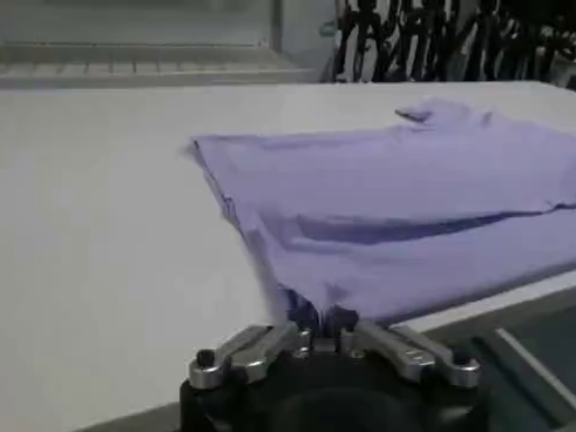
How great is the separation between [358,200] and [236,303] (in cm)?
17.0

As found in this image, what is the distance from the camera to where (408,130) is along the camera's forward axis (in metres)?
0.53

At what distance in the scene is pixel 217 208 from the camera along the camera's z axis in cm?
34.8

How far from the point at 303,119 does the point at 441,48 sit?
3.933 feet

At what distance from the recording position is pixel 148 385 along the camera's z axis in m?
0.20

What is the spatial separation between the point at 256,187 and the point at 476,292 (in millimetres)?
210

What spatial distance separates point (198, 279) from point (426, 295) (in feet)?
0.51

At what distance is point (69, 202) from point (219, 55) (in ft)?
3.32

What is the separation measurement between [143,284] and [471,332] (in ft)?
0.74

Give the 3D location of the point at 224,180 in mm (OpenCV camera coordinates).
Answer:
(-62, -35, 382)

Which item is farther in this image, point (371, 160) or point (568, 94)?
point (568, 94)

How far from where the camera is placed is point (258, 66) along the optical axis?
1144 mm

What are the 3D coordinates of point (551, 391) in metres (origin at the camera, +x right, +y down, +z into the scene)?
(0.698, 0.463, 0.991)

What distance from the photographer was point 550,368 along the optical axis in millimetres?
1083

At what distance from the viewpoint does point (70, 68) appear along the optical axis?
39.01 inches

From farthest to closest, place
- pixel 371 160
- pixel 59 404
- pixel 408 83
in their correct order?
1. pixel 408 83
2. pixel 371 160
3. pixel 59 404

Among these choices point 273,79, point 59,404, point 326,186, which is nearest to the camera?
point 59,404

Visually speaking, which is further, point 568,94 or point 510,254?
point 568,94

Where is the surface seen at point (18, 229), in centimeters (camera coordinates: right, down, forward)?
(-20.9, 1.0, 30.3)

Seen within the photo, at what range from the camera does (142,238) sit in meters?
0.30

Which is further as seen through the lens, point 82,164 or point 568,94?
point 568,94

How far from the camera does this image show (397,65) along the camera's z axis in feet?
4.47

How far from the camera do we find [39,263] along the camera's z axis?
0.27 metres
